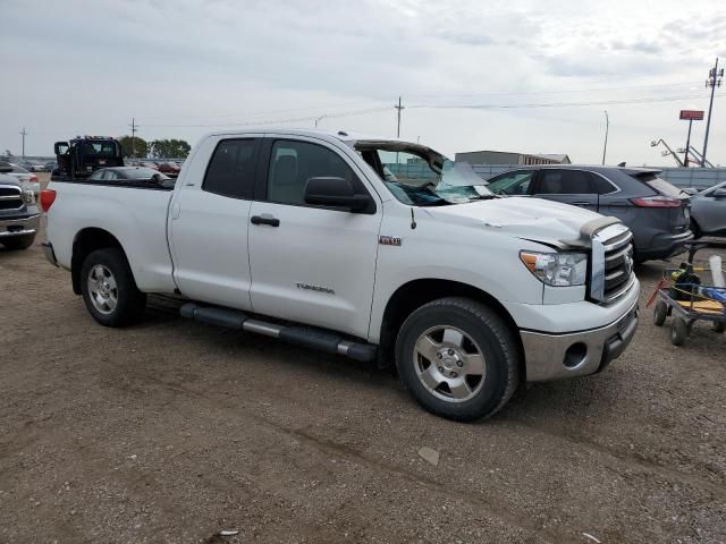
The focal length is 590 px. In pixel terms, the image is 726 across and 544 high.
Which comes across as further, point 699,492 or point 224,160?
point 224,160

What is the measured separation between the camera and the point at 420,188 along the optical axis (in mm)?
4320

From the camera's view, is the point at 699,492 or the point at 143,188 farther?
the point at 143,188

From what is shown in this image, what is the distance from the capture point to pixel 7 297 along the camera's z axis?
7.06 meters

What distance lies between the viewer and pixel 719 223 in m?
12.0

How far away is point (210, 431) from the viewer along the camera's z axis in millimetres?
3660

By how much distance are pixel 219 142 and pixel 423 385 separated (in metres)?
2.64

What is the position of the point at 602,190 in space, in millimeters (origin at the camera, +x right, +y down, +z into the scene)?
(3511, -1187, 8578)

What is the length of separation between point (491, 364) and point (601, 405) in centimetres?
116

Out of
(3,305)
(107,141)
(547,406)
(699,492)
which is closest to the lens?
(699,492)

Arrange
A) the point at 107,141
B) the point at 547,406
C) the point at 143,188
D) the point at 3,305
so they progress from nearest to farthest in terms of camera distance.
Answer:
the point at 547,406 → the point at 143,188 → the point at 3,305 → the point at 107,141

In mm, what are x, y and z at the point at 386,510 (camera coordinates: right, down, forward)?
(114, 1174, 2881)

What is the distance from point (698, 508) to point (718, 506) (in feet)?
0.39

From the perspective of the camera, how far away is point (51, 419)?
379cm

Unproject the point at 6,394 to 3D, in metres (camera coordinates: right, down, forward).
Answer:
(-2.54, 0.88, 4.17)

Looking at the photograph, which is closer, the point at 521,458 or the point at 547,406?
the point at 521,458

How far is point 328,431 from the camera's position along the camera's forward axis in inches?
145

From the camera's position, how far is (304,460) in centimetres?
333

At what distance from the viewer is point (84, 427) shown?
369 centimetres

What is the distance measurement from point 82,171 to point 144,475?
22.8 m

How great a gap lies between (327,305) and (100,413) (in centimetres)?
167

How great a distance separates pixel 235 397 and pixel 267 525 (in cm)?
154

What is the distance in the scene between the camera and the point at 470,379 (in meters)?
3.75
